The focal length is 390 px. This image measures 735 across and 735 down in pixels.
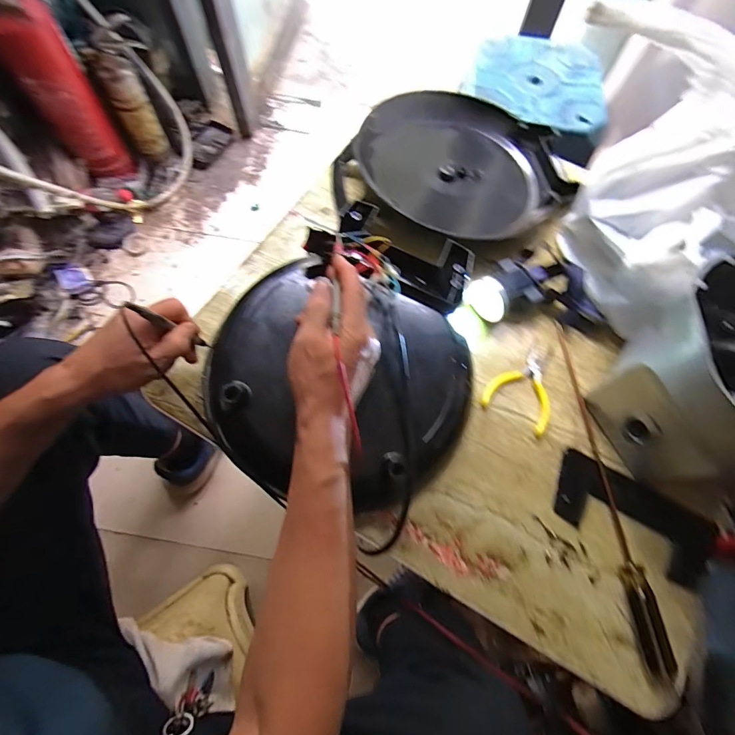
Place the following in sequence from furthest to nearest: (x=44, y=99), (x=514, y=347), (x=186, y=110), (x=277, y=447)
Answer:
1. (x=186, y=110)
2. (x=44, y=99)
3. (x=514, y=347)
4. (x=277, y=447)

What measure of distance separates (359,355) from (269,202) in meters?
1.018

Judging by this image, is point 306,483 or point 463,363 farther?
point 463,363

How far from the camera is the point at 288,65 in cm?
149.1

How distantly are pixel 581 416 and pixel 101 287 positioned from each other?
1201 millimetres

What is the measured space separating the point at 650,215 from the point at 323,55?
1.539 metres

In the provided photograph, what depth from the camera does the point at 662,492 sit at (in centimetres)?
44.4

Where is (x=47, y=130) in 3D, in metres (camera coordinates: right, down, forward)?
(-0.867, -0.642, 1.058)

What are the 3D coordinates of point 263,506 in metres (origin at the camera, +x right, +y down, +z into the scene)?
(-0.229, 0.306, 0.856)

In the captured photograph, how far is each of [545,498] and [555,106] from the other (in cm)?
71.7

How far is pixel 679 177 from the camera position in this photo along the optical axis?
1.427 ft

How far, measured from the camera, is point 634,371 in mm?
396

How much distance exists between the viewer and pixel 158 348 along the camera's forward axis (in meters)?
0.392

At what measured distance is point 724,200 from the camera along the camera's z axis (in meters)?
0.430

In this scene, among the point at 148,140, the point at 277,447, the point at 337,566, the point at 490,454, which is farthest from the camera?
the point at 148,140

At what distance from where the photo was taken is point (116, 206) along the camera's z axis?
1129mm

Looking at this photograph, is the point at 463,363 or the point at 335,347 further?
the point at 463,363

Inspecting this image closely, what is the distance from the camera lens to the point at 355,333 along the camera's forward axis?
1.112ft

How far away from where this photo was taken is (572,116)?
70.7 centimetres

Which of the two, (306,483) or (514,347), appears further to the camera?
(514,347)

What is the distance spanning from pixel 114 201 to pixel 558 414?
1.264m

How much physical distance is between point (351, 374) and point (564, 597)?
12.84 inches

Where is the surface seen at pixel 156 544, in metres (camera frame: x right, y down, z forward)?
(-0.467, 0.392, 0.865)
